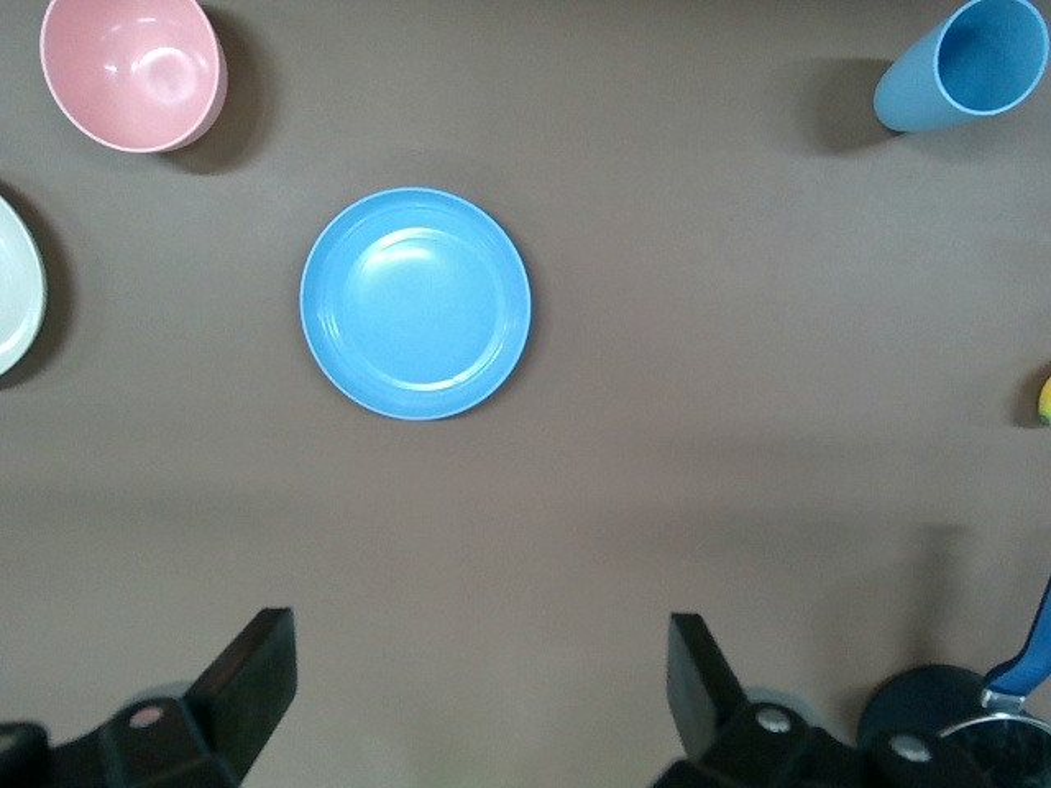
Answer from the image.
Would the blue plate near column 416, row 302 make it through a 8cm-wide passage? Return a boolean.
False
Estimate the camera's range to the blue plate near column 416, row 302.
562mm
